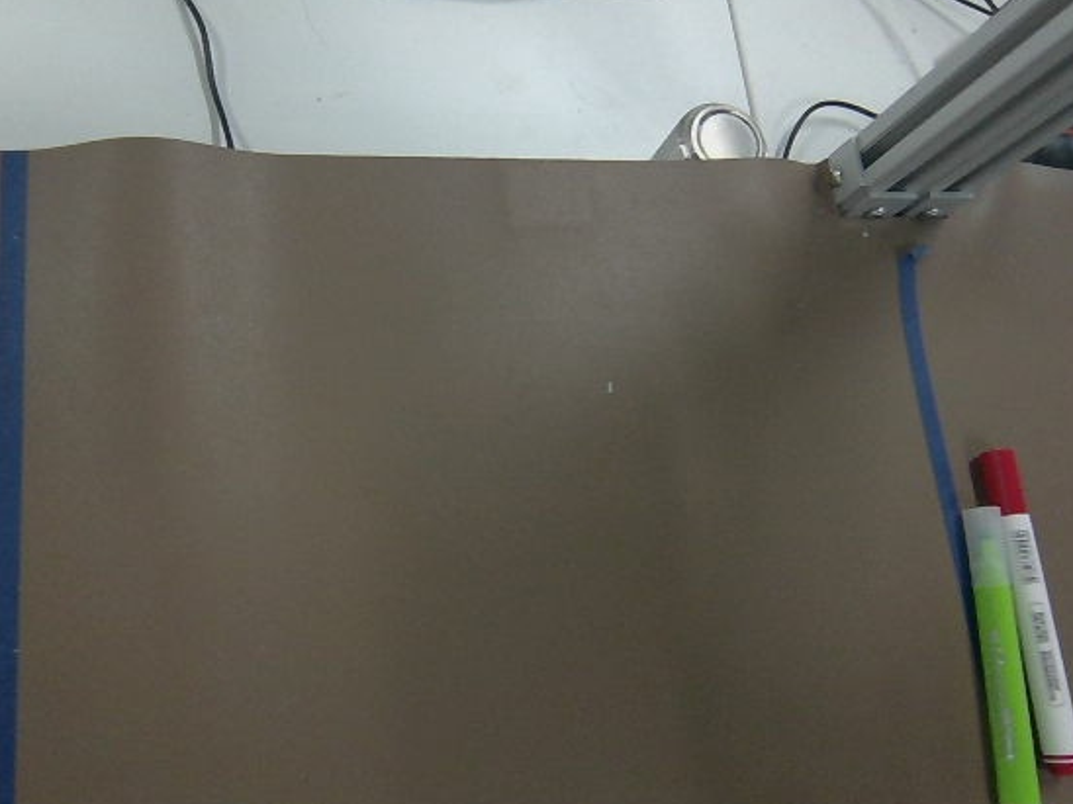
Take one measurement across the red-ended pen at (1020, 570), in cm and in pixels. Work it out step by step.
Real span ~ 14.4 cm
Endpoints: (992, 450), (1069, 773)
Span in the image = sqrt((1069 - 992)**2 + (773 - 450)**2) = 332 px
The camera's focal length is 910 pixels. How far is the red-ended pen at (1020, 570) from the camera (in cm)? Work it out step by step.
Depth = focal length * real span / span in the image = 910 * 14.4 / 332 = 39.5 cm
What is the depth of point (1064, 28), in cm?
31.8
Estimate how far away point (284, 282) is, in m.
0.38
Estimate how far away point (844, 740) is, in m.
0.38
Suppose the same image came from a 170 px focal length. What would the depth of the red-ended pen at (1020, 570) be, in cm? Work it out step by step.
Depth = focal length * real span / span in the image = 170 * 14.4 / 332 = 7.4 cm
